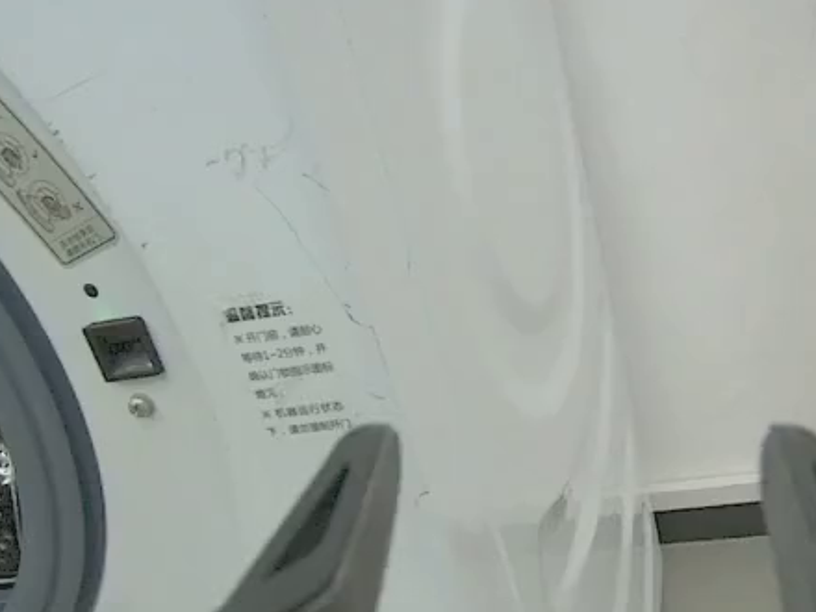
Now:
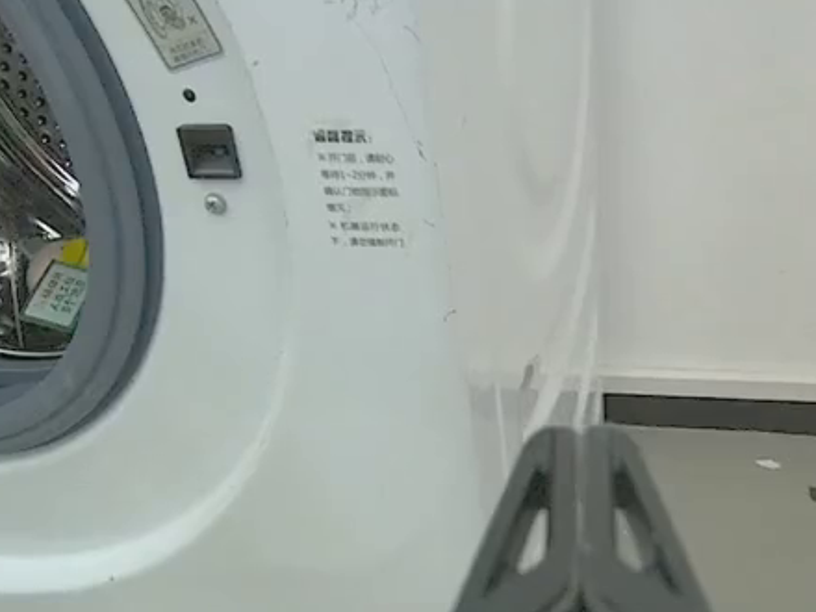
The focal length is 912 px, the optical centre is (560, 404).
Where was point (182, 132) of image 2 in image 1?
[90, 332]
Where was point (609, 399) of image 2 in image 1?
[661, 517]
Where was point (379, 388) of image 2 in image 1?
hidden
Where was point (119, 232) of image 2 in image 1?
[43, 452]
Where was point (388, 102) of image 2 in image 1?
[301, 265]
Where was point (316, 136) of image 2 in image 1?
[228, 316]
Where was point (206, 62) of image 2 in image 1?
[101, 250]
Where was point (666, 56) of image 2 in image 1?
[660, 152]
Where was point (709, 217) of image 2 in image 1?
[735, 310]
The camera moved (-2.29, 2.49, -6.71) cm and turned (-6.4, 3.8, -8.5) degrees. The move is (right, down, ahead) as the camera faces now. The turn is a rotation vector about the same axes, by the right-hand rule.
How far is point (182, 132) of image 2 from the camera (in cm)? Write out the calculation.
Match in image 1: (90, 332)
Lens distortion: small
With the camera's turn undone = (90, 332) rotated by (6.4, -3.8, 8.5) degrees = (25, 146)
Parallax in x = 25 - 182 = -157 px
Pixels from centre = 25 - 560 = -535 px
Depth = (focal length * move right - pixels from centre * move ahead) / parallax = (912 * (-2.29) - (-535) * (-6.71)) / (-157) = (-2088.48 - 3589.85) / (-157) = -5678.33 / (-157) = 36.2 cm
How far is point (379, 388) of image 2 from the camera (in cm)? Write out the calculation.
Match in image 1: hidden, so can't triangulate
Depth by eye ~ 39.2 cm
